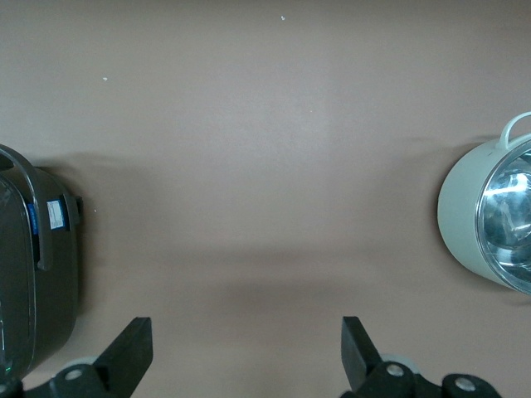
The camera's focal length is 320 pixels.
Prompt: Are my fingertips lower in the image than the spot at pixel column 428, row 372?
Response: No.

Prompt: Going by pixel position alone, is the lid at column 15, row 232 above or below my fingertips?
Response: Above.

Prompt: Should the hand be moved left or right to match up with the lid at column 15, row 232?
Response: left

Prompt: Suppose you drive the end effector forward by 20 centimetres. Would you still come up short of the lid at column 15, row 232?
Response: Yes.

